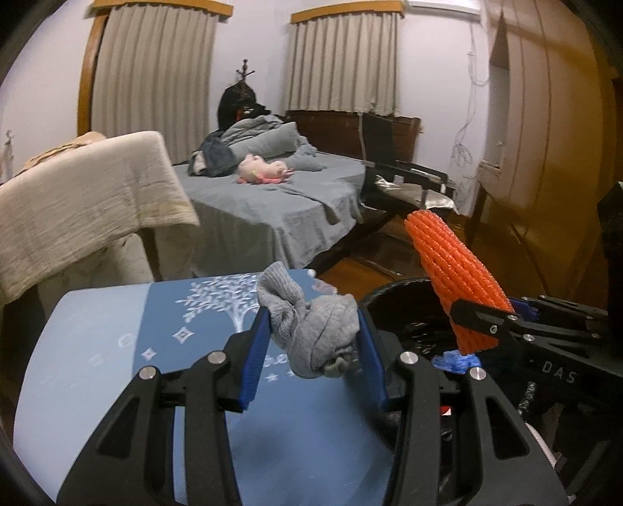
depth reading for point [118, 327] (m)	0.29
depth reading for point [375, 175] (m)	1.37
depth reading for point [312, 92] (m)	2.52
depth reading for point [504, 162] (m)	0.93
depth reading for point [395, 206] (m)	1.27
depth reading for point [422, 202] (m)	1.10
